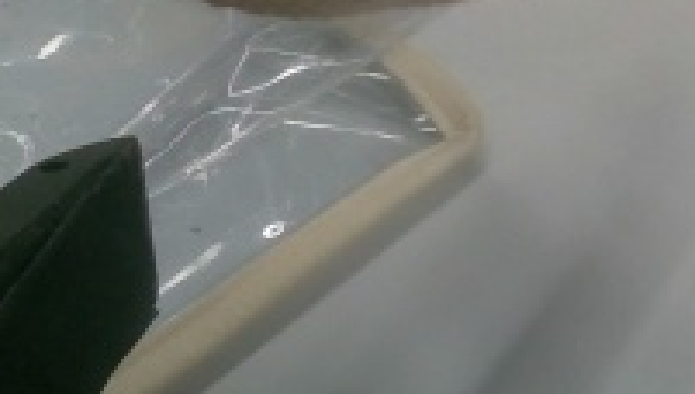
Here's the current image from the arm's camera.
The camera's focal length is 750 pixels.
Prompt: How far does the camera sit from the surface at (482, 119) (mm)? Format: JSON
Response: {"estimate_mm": 195}

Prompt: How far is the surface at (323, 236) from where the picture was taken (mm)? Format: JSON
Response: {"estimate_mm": 160}

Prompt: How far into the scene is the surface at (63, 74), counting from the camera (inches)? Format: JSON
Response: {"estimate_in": 7.5}

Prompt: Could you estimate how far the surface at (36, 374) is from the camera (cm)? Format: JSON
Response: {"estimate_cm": 7.2}

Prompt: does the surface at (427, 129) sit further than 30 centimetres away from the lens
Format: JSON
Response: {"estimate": false}

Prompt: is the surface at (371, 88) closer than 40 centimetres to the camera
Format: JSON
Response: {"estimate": true}

